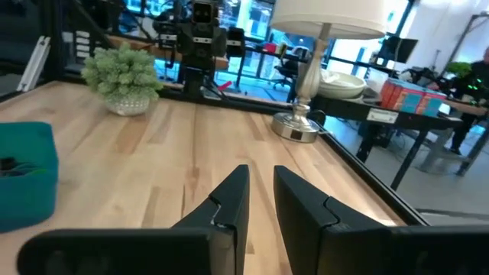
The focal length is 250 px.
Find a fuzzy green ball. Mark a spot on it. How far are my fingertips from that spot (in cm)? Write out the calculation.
Where the fingertips would meet: at (266, 179), depth: about 10.9 cm
Fuzzy green ball: at (119, 76), depth: about 47.5 cm
Forward = object depth - fingertip depth = 47.5 - 10.9 = 36.6 cm
Right of the fingertips: about -24.6 cm
Down from the fingertips: about -13.3 cm
Straight-line distance = sqrt(forward^2 + right^2 + down^2) = sqrt(36.6^2 + (-24.6)^2 + (-13.3)^2) = 46.1 cm
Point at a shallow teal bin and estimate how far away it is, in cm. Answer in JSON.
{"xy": [27, 191], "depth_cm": 23.7}
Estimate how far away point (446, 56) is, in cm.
366.1
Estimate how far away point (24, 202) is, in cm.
24.0
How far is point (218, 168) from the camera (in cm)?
43.9
